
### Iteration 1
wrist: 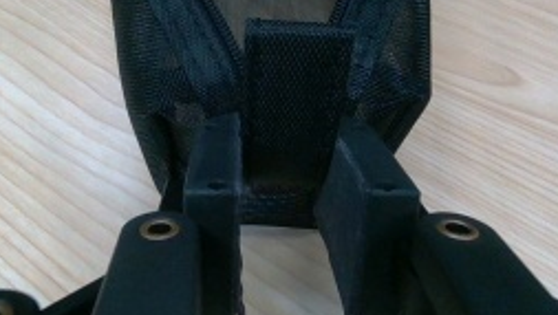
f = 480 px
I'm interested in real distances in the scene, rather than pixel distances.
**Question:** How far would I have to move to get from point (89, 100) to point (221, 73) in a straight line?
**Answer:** Roughly 9.9 centimeters.

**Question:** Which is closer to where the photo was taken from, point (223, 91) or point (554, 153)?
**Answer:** Point (223, 91).


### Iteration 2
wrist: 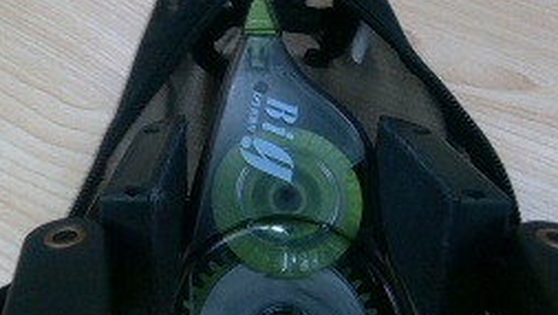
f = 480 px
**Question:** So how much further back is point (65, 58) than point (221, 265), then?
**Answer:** Roughly 12.9 centimeters.

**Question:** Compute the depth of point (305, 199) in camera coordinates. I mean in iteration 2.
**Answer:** Roughly 8.1 centimeters.

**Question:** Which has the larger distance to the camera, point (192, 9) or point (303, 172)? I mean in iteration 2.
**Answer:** Point (192, 9).

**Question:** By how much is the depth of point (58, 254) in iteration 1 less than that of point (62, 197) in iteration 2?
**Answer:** 4.4 centimeters.

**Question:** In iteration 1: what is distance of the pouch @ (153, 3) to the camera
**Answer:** Roughly 9.4 centimeters.

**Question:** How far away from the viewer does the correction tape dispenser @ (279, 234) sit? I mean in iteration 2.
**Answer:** Roughly 7.9 centimeters.

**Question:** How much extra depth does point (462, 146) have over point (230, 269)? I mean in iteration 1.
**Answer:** Roughly 10.0 centimeters.

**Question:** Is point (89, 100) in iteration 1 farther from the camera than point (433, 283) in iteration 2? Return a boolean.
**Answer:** True

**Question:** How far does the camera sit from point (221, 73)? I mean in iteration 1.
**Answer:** Roughly 9.2 centimeters.

